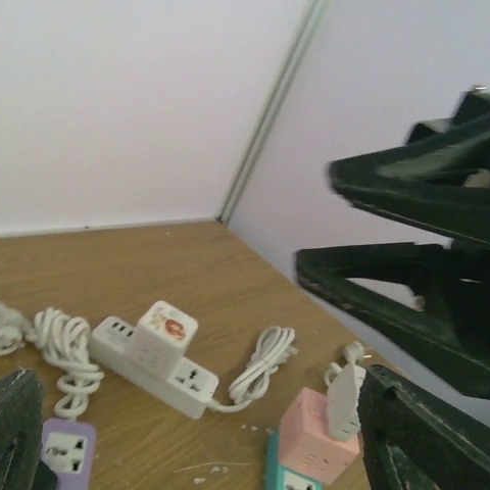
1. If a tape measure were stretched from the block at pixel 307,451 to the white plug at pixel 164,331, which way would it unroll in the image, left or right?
Left
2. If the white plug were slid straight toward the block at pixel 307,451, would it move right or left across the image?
Right
